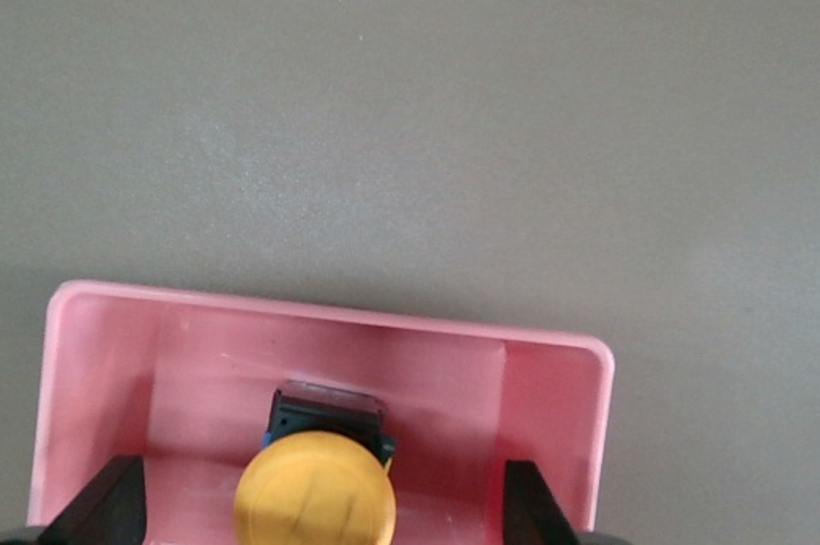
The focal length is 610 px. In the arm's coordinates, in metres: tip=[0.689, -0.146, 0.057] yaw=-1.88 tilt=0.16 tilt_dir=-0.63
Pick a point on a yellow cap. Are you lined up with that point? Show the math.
Yellow cap: pixel (314, 511)
Where the gripper would land: (329, 474)
Offset right in the picture ≈ -0.004 m
Offset up in the picture ≈ -0.002 m
Picture right, in the arm's axes = (cos(yaw), sin(yaw)) = (cos(-1.88), sin(-1.88)) = (-0.304, -0.953)
Picture up, in the arm's axes = (-sin(yaw), cos(yaw)) = (0.953, -0.304)
Move = offset right × picture right + offset up × picture up = -0.004 × (-0.304, -0.953) + (-0.002) × (0.953, -0.304) = (-0.001, 0.004) m
Target = tip + move = (0.689, -0.146) + (-0.001, 0.004) = (0.688, -0.142) m
Length of the move = √((-0.001)² + 0.004²) = 0.004 m
Lined up (within 0.02 m)? 0.004 < 0.02, so yes
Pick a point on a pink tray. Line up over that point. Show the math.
Pink tray: pixel (161, 375)
Where the gripper would land: (329, 474)
Offset right in the picture ≈ -0.061 m
Offset up in the picture ≈ 0.018 m
Picture right, in the arm's axes = (cos(yaw), sin(yaw)) = (cos(-1.88), sin(-1.88)) = (-0.304, -0.953)
Picture up, in the arm's axes = (-sin(yaw), cos(yaw)) = (0.953, -0.304)
Move = offset right × picture right + offset up × picture up = -0.061 × (-0.304, -0.953) + 0.018 × (0.953, -0.304) = (0.036, 0.053) m
Target = tip + move = (0.689, -0.146) + (0.036, 0.053) = (0.725, -0.093) m
Length of the move = √(0.036² + 0.053²) = 0.064 m
Lined up before the move (within 0.02 m)? 0.064 ≥ 0.02, so no
